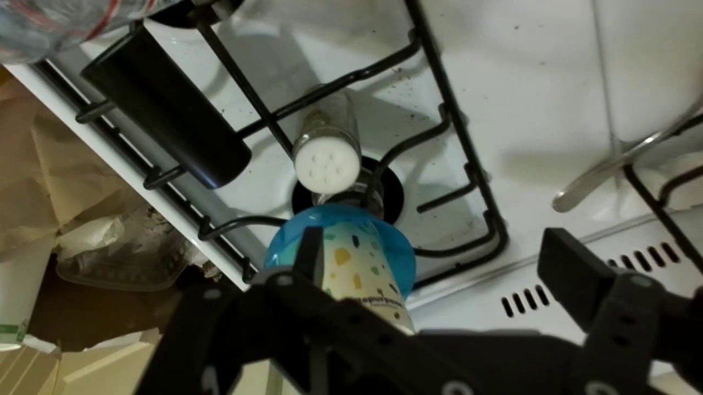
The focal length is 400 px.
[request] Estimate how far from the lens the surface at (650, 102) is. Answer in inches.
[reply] 11.6 in
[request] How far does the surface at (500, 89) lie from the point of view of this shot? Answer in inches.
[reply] 11.3 in
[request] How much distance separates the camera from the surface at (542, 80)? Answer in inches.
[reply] 11.2 in
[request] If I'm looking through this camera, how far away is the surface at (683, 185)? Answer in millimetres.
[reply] 315 mm
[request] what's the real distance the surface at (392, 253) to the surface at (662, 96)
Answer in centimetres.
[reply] 22.5 cm
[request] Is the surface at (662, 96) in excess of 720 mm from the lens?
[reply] no
